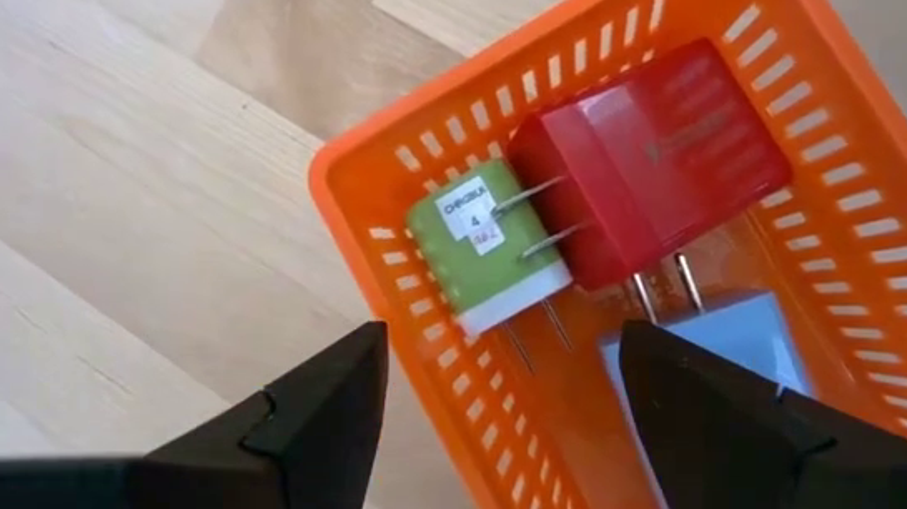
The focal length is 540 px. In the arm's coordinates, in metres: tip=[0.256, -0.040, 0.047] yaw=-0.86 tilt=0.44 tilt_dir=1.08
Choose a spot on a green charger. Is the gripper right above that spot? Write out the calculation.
Green charger: pixel (486, 247)
Spot straight below the gripper: (526, 321)
Gap right in the image ≈ -0.008 m
Gap up in the image ≈ 0.021 m
Image right, in the arm's axes = (cos(yaw), sin(yaw)) = (cos(-0.86), sin(-0.86)) = (0.652, -0.758)
Image up, in the arm's axes = (-sin(yaw), cos(yaw)) = (0.758, 0.652)
Move = gap right × image right + gap up × image up = -0.008 × (0.652, -0.758) + 0.021 × (0.758, 0.652) = (0.011, 0.020) m
New position = tip + move = (0.256, -0.040) + (0.011, 0.020) = (0.267, -0.020) m
Distance to move = √(0.011² + 0.020²) = 0.023 m
Lined up (within 0.02 m)? 0.023 ≥ 0.02, so no
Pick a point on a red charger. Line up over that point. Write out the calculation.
Red charger: pixel (656, 155)
Spot straight below the gripper: (526, 321)
Gap right in the image ≈ 0.033 m
Gap up in the image ≈ 0.043 m
Image right, in the arm's axes = (cos(yaw), sin(yaw)) = (cos(-0.86), sin(-0.86)) = (0.652, -0.758)
Image up, in the arm's axes = (-sin(yaw), cos(yaw)) = (0.758, 0.652)
Move = gap right × image right + gap up × image up = 0.033 × (0.652, -0.758) + 0.043 × (0.758, 0.652) = (0.054, 0.003) m
New position = tip + move = (0.256, -0.040) + (0.054, 0.003) = (0.310, -0.037) m
Distance to move = √(0.054² + 0.003²) = 0.054 m
Lined up already (within 0.02 m)? 0.054 ≥ 0.02, so no
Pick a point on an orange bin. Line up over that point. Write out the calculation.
Orange bin: pixel (867, 248)
Spot straight below the gripper: (526, 321)
Gap right in the image ≈ 0.081 m
Gap up in the image ≈ 0.021 m
Image right, in the arm's axes = (cos(yaw), sin(yaw)) = (cos(-0.86), sin(-0.86)) = (0.652, -0.758)
Image up, in the arm's axes = (-sin(yaw), cos(yaw)) = (0.758, 0.652)
Move = gap right × image right + gap up × image up = 0.081 × (0.652, -0.758) + 0.021 × (0.758, 0.652) = (0.069, -0.048) m
New position = tip + move = (0.256, -0.040) + (0.069, -0.048) = (0.325, -0.088) m
Distance to move = √(0.069² + (-0.048)²) = 0.084 m
Lined up already (within 0.02 m)? 0.084 ≥ 0.02, so no
